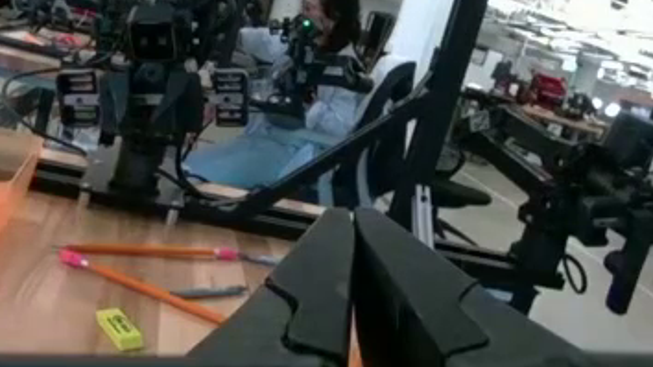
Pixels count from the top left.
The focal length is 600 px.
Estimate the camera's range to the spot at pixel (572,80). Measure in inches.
195.2 in from the camera.
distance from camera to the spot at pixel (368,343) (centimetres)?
It's roughly 9.4 cm from the lens.
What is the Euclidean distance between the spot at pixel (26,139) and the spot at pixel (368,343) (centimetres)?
Roughly 71.6 cm.
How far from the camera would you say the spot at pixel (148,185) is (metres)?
Somewhere near 0.745 m.
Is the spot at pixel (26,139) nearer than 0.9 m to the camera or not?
yes
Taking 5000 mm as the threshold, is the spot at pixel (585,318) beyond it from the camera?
no
